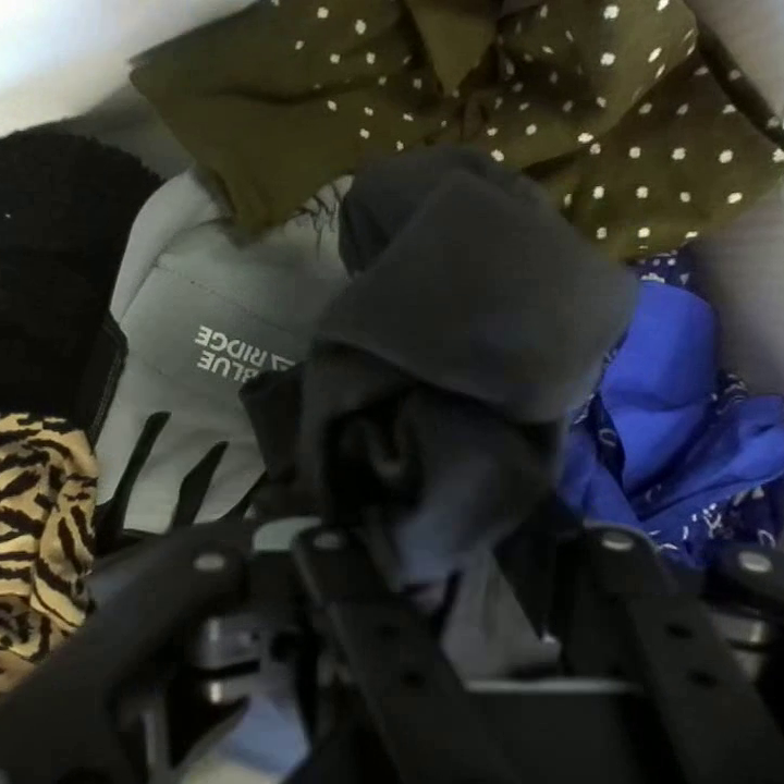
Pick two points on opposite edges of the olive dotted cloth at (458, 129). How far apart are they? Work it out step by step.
Real size ≈ 19.3 cm
Endpoints: (171, 129), (781, 129)
Apparent size = 781 - 171 = 610 px
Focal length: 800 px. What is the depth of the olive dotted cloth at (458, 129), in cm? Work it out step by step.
Distance from the camera = focal length × real size / apparent size = 800 × 19.3 / 610 = 25.3 cm
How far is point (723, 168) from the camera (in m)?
0.245
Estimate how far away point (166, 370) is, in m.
0.306
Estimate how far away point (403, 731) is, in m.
0.078
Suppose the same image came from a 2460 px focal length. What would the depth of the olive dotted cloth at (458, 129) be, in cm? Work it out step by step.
Distance from the camera = focal length × real size / apparent size = 2460 × 19.3 / 610 = 77.8 cm
